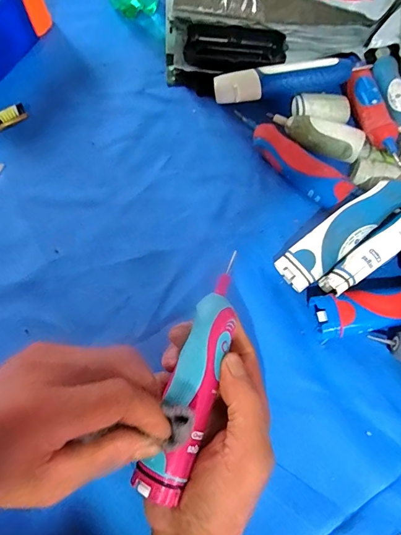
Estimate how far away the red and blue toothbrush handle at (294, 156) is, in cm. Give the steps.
Edge pixels: (234, 111), (351, 196)
True size ≈ 14.4 cm
Apparent size = √((351 − 234)² + (196 − 111)²) = 145 px
Focal length ≈ 390 px
Depth = focal length × true size ÷ apparent size = 390 × 14.4 ÷ 145 = 38.7 cm
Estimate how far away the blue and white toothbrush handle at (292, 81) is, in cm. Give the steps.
Edge pixels: (214, 91), (351, 72)
True size ≈ 14.5 cm
Apparent size = √((351 − 214)² + (91 − 72)²) = 138 px
Depth = focal length × true size ÷ apparent size = 390 × 14.5 ÷ 138 = 41.0 cm
